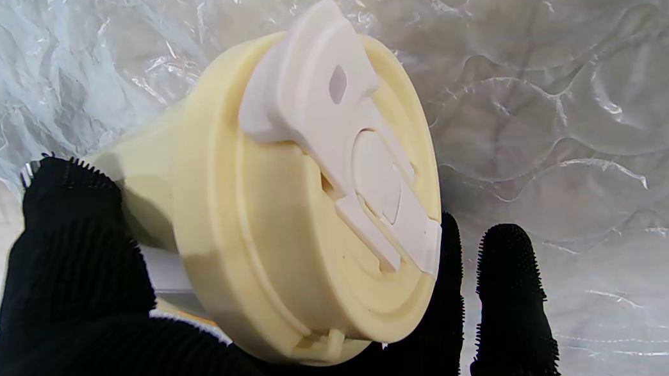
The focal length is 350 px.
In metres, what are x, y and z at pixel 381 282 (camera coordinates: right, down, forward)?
(0.011, 0.022, 0.080)

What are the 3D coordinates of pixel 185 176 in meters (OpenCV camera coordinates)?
(-0.028, -0.002, 0.065)

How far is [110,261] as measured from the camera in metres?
0.06

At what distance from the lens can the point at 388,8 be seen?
0.11 meters

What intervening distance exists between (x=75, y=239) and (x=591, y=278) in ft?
0.62

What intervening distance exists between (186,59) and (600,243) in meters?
0.18

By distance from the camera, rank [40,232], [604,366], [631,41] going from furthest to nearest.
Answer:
[604,366]
[631,41]
[40,232]

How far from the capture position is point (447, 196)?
0.492ft

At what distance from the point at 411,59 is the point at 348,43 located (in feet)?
0.17

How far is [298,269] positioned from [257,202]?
1.5 centimetres

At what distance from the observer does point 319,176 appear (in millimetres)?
66

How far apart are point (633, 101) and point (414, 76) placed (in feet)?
0.22

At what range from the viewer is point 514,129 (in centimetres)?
12.2

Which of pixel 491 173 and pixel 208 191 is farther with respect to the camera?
pixel 491 173

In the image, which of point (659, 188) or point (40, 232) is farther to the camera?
point (659, 188)

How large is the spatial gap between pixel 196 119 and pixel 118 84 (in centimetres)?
13.0

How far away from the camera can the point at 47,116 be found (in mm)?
196

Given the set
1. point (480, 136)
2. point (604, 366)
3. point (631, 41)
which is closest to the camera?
point (631, 41)

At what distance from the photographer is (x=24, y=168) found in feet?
0.79

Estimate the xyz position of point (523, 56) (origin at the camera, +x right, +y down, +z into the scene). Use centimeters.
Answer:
(5.8, -4.0, 10.6)

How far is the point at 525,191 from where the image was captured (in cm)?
13.7

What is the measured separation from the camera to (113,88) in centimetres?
16.6
